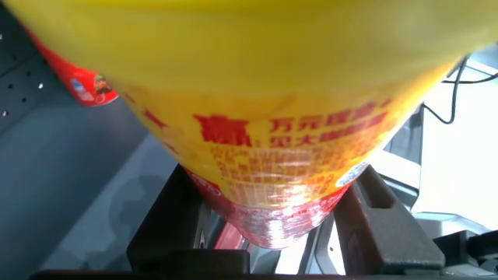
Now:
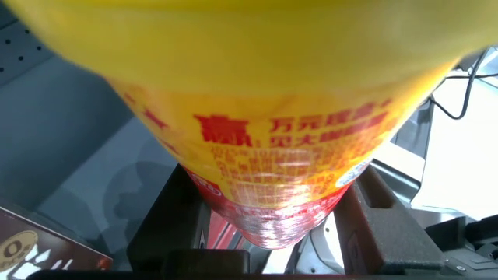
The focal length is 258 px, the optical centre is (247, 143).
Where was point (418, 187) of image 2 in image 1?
[416, 194]
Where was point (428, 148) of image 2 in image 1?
[422, 153]
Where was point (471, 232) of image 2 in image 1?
[473, 247]
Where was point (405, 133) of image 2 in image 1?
[398, 140]
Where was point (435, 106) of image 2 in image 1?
[425, 110]
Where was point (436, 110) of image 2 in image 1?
[427, 114]
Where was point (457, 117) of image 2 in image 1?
[448, 121]
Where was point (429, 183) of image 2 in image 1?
[427, 188]
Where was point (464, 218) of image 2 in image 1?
[465, 233]
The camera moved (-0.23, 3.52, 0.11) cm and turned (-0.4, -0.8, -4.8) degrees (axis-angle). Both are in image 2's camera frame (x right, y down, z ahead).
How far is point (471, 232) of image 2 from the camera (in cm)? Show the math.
Match in image 1: (473, 247)
Lens distortion: small
Without the rotation = (473, 247) rotated by (0.4, 0.8, 4.8) degrees = (469, 265)
Parallax in y = 265 - 232 = 33 px
Pixels from centre = 265 - 143 = 122 px
Depth = (focal length * move down - pixels from centre * move ahead) / parallax = (258 * 3.52 - 122 * 0.11) / 33 = (908.16 - 13.42) / 33 = 894.74 / 33 = 27.1 cm
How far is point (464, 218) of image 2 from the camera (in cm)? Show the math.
Match in image 1: (465, 233)
Lens distortion: small
Without the rotation = (465, 233) rotated by (0.4, 0.8, 4.8) degrees = (462, 250)
Parallax in y = 250 - 218 = 32 px
Pixels from centre = 250 - 143 = 107 px
Depth = (focal length * move down - pixels from centre * move ahead) / parallax = (258 * 3.52 - 107 * 0.11) / 32 = (908.16 - 11.77) / 32 = 896.39 / 32 = 28.0 cm
